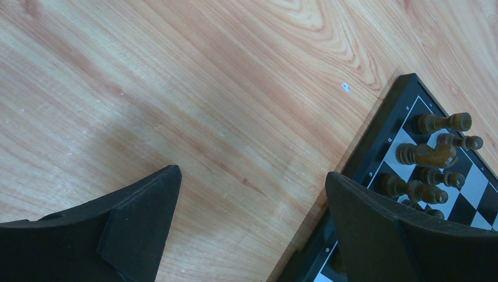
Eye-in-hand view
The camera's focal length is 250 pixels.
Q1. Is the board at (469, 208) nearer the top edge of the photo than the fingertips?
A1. No.

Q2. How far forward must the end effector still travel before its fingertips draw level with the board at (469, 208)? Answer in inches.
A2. Along where the gripper points, the separation between its tips and the board at (469, 208) is 1.0 in.

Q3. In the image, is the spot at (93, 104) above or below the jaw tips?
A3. In the image, the spot at (93, 104) is above the jaw tips.

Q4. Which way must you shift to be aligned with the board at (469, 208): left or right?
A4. Relative to my fingers, the board at (469, 208) is on my right.

